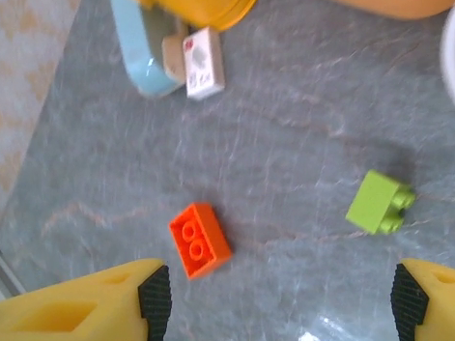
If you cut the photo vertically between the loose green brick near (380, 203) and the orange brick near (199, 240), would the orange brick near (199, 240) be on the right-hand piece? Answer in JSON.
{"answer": "no"}
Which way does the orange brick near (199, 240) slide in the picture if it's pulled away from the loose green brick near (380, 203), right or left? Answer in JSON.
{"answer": "left"}
